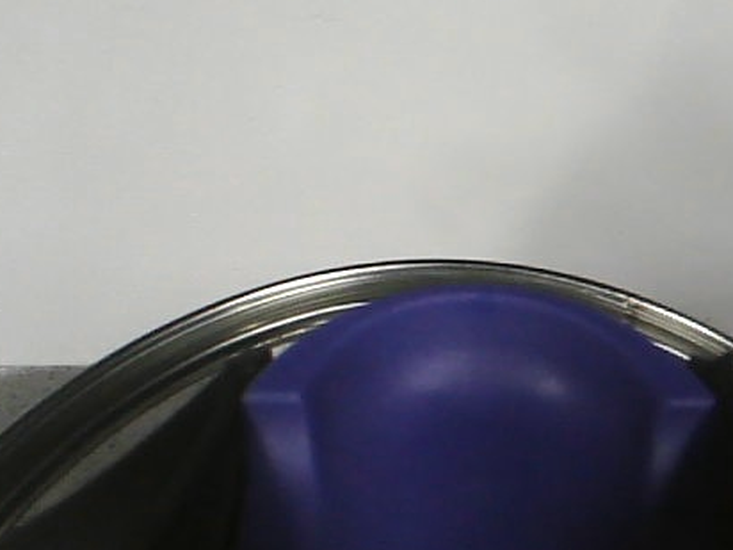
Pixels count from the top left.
The blue lid knob at 477,449 lies at roughly 11 centimeters from the camera.
